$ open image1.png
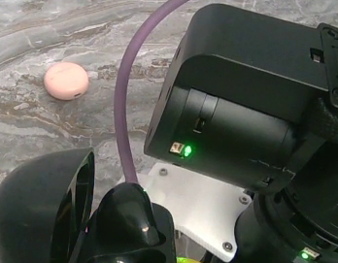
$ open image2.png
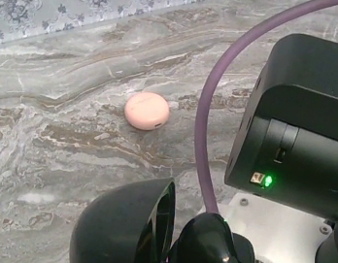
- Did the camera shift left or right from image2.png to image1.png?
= right
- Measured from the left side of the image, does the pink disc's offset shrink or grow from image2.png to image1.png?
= shrink
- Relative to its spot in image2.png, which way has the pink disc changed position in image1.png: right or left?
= left
